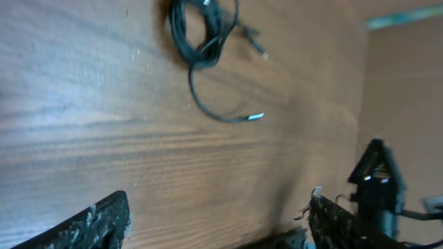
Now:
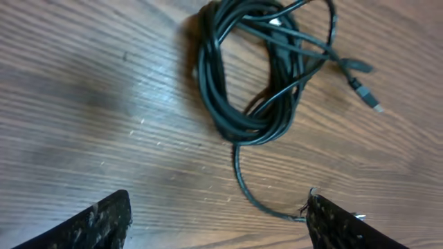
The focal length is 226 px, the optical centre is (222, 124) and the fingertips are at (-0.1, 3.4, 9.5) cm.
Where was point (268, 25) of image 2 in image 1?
[204, 2]
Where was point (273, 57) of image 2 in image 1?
[207, 22]
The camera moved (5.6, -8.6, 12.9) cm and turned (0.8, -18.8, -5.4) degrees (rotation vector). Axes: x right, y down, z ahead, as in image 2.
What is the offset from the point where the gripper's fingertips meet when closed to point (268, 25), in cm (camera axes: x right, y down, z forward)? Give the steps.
Match in image 1: (204, 2)
Lens distortion: small
Corrected for the turn = (204, 2) rotated by (-0.8, 18.8, 5.4) degrees = (291, 4)
Disparity in x = 291 − 268 = 23 px
Pixels from centre = 291 − 222 = 69 px
Depth = (focal length × move right − pixels from centre × move ahead) ÷ disparity = (226 × 5.6 − 69 × 12.9) ÷ 23 = (1265.6 − 890.1) ÷ 23 = 375.5 ÷ 23 = 16.3 cm
Right of the camera = (x − centre x) × depth ÷ focal length = (268 − 222) × 16.3 ÷ 226 = 3.3 cm
Down from the camera = (y − centre y) × depth ÷ focal length = (25 − 124) × 16.3 ÷ 226 = -7.1 cm
Offset = (right, down, depth) − fingertips = (3.3, -7.1, 16.3) − (-0.1, 3.4, 9.5) = (3.4, -10.5, 6.8) cm
Is that point where the fingertips would close? no
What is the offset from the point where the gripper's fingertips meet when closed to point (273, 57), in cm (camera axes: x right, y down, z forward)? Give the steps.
Match in image 1: (207, 22)
Lens distortion: small
Corrected for the turn = (207, 22) rotated by (-0.8, 18.8, 5.4) degrees = (292, 24)
Disparity in y = 24 − 57 = -33 px
Pixels from centre = 24 − 124 = -100 px
Depth = (focal length × move down − pixels from centre × move ahead) ÷ disparity = (226 × (-8.6) − (-100) × 12.9) ÷ (-33) = (-1943.6 − (-1290)) ÷ (-33) = -653.6 ÷ (-33) = 19.8 cm
Right of the camera = (x − centre x) × depth ÷ focal length = (273 − 222) × 19.8 ÷ 226 = 4.5 cm
Down from the camera = (y − centre y) × depth ÷ focal length = (57 − 124) × 19.8 ÷ 226 = -5.9 cm
Offset = (right, down, depth) − fingertips = (4.5, -5.9, 19.8) − (-0.1, 3.4, 9.5) = (4.6, -9.3, 10.3) cm
Is that point where the fingertips would close? no
